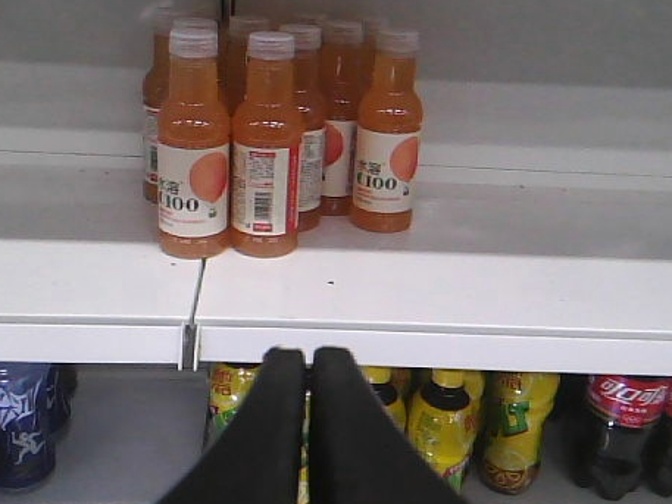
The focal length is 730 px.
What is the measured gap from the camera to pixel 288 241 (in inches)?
26.26

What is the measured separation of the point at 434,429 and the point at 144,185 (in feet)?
1.261

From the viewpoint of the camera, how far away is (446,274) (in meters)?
0.662

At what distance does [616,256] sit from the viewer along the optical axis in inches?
28.60

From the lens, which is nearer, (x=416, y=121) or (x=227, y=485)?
(x=227, y=485)

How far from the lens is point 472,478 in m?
0.849

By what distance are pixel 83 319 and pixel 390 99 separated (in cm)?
34.1

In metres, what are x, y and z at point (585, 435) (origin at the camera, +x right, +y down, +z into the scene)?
(0.276, 0.203, 0.835)

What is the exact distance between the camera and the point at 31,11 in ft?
2.511

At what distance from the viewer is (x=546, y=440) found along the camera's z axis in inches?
35.80

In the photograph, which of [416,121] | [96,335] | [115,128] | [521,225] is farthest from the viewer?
[115,128]

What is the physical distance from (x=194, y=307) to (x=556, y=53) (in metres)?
0.520

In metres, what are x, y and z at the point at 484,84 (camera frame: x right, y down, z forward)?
(0.171, -0.194, 0.843)

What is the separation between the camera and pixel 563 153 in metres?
0.887

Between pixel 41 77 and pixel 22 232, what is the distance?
0.220m

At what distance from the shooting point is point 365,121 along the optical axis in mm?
698

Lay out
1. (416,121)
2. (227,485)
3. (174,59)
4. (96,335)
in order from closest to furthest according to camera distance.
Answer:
(227,485) < (96,335) < (174,59) < (416,121)

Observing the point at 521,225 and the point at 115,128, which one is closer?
the point at 521,225

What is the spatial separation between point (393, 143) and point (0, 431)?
49.0 cm

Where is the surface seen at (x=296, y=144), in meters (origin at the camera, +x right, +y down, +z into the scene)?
(-0.035, -0.094, 0.630)

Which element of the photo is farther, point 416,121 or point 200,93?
point 416,121

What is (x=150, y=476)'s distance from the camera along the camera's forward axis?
819mm

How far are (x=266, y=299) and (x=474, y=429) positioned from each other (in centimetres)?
26.5
